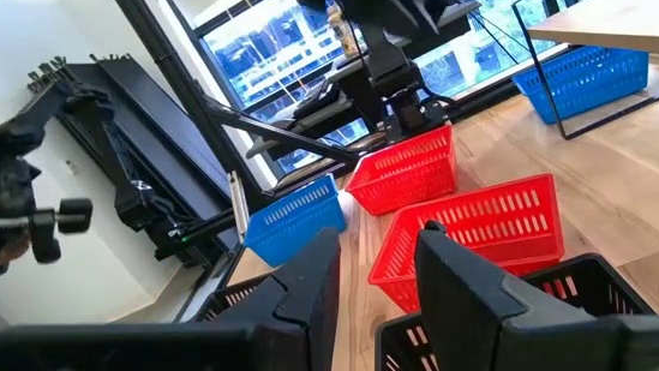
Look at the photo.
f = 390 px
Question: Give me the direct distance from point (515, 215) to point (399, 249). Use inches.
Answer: 4.4 inches

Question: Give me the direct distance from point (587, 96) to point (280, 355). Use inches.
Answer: 23.1 inches

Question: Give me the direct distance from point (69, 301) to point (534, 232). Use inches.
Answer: 104.4 inches

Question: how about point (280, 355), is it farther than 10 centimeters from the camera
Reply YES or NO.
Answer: NO

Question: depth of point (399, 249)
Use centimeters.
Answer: 38.5 centimeters

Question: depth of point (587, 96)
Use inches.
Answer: 19.6 inches

